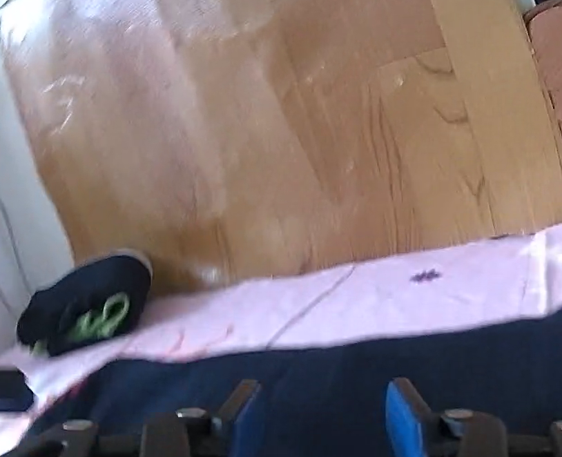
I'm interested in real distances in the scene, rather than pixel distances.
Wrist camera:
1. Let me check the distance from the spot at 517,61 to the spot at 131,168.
54.3 centimetres.
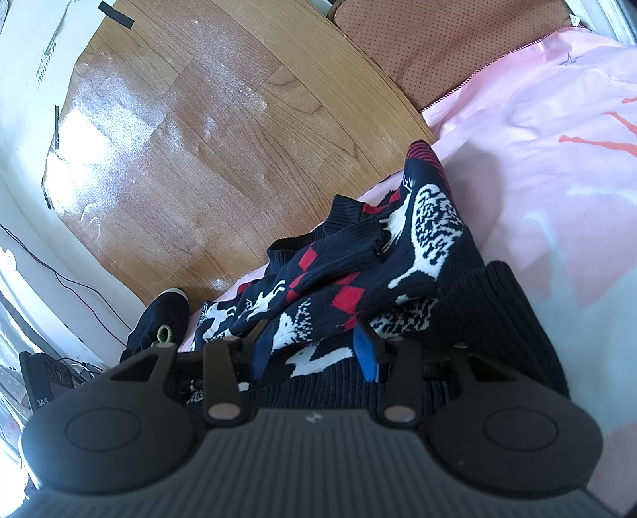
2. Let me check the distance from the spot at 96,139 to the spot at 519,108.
64.1 centimetres.
